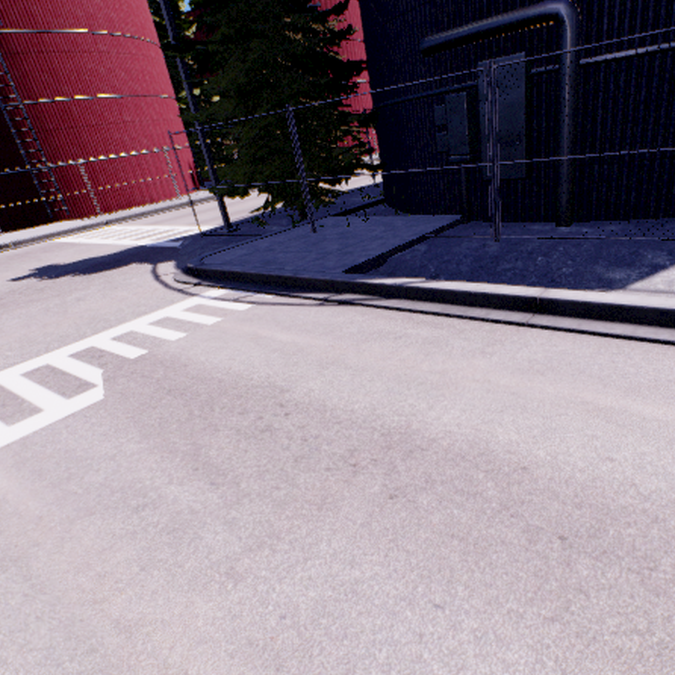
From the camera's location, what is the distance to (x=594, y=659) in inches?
88.0

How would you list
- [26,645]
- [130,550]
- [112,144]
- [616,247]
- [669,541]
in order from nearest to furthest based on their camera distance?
[669,541]
[26,645]
[130,550]
[616,247]
[112,144]

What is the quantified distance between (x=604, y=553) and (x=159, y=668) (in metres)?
2.79

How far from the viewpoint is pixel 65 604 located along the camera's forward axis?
3.38m

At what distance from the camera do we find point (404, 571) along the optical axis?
3.01 meters

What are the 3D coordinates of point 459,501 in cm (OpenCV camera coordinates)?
(93, 125, 350)

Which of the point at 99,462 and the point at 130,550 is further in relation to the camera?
the point at 99,462

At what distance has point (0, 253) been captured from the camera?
23.0 metres

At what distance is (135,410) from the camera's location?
237 inches

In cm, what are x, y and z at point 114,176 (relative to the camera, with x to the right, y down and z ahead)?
(-1328, -954, 3216)

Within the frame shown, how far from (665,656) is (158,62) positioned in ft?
134

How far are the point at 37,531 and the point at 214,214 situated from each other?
843 inches

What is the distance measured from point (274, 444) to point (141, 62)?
35824 mm

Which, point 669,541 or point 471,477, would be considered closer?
point 669,541

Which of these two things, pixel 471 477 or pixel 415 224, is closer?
pixel 471 477

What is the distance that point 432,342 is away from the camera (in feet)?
20.6

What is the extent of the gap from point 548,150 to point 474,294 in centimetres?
533

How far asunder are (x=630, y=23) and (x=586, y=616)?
33.7ft

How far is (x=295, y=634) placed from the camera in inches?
109

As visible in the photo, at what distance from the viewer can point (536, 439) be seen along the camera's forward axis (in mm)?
3993

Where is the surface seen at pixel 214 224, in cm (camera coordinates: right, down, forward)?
(-481, -440, 2061)

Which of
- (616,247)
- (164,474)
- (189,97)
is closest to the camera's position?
(164,474)

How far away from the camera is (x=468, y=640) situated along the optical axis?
248 centimetres
